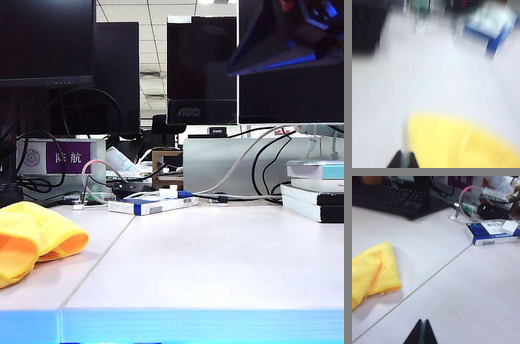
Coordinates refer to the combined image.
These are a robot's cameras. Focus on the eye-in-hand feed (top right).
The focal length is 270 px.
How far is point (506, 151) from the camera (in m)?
0.316
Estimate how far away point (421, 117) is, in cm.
36.2
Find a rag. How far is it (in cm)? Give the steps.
Pixel: (468, 157)
Opposite edges: (411, 151), (517, 151)
Size in the image = 517 − 411 = 106 px
Real size ≈ 12.6 cm
Distance from the camera = focal length × real size / size in the image = 270 × 12.6 / 106 = 32.1 cm
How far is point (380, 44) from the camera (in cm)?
53.4
